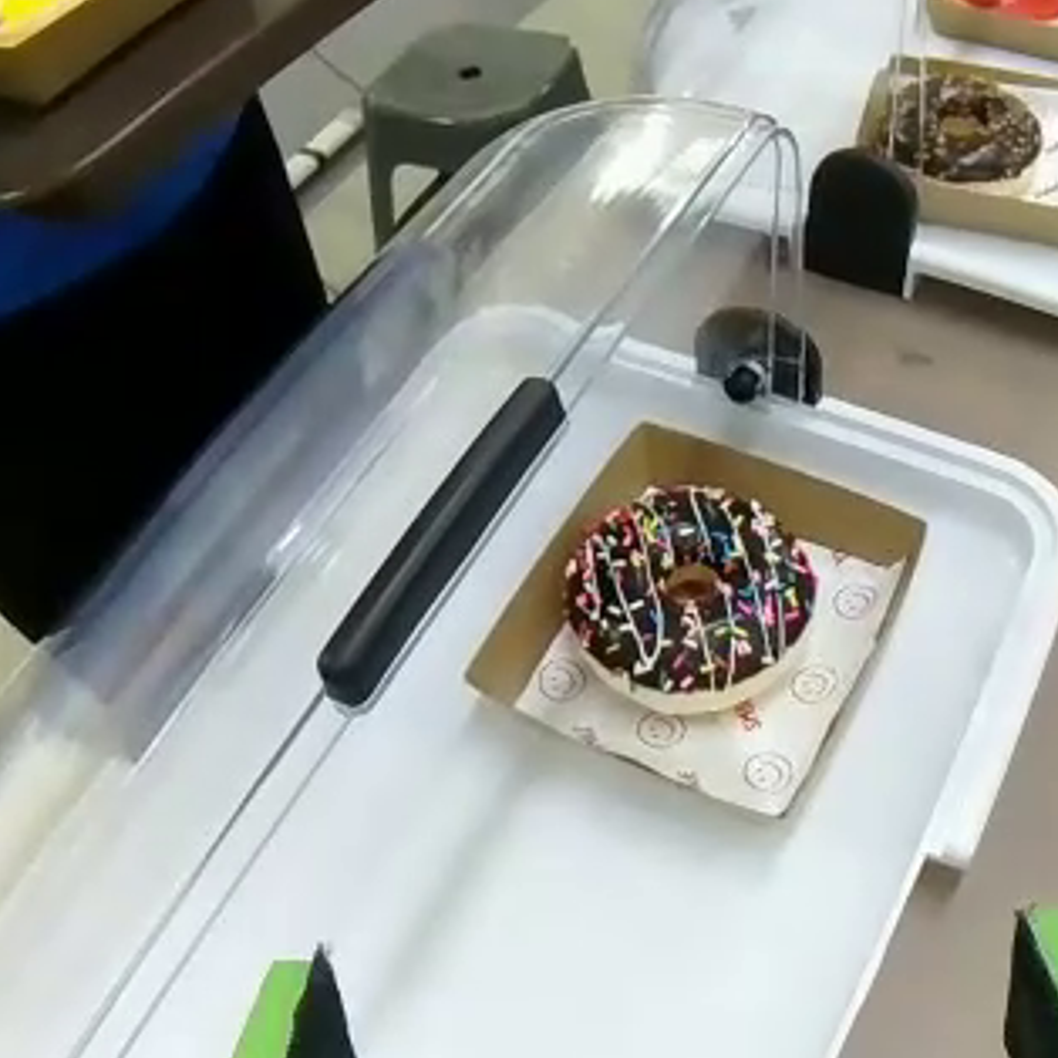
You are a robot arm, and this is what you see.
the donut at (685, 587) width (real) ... 9.0 cm.
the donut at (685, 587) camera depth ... 44.9 cm.
